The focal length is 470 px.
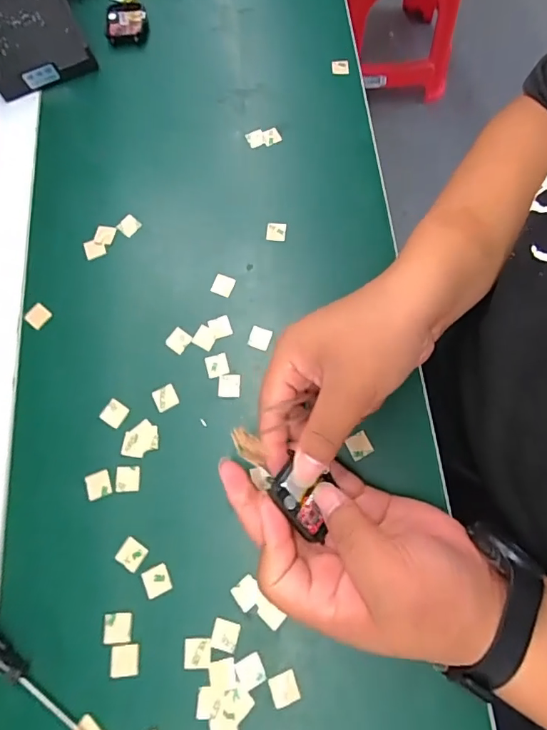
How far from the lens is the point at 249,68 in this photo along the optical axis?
395 millimetres

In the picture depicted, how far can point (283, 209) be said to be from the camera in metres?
0.37

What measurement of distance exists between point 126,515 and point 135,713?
0.11 metres

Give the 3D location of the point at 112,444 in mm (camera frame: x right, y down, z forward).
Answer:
(-112, 50, 355)

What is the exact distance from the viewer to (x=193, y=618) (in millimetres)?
338

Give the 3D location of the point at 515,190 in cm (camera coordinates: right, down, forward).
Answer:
(15.8, -11.5, 27.9)

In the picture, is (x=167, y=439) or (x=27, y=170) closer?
(x=167, y=439)

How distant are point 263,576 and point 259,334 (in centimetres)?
15.7

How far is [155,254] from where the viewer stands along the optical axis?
0.37m

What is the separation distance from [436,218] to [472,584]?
0.21 metres

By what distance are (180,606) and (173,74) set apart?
1.378ft

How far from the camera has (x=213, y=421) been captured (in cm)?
35.3

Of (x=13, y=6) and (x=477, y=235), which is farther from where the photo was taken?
(x=13, y=6)

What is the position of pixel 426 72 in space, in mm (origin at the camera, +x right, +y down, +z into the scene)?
(398, -761, 1060)

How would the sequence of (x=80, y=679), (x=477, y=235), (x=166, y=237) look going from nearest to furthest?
(x=477, y=235), (x=80, y=679), (x=166, y=237)

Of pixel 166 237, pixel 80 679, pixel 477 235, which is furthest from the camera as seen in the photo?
pixel 166 237

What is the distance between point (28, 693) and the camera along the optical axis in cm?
33.3

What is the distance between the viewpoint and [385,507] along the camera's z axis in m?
0.31

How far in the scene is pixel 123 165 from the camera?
1.301 ft

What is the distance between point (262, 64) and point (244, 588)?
1.402 feet

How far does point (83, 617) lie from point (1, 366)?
0.18m

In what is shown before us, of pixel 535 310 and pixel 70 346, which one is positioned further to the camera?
pixel 70 346

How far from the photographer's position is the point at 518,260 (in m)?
0.29
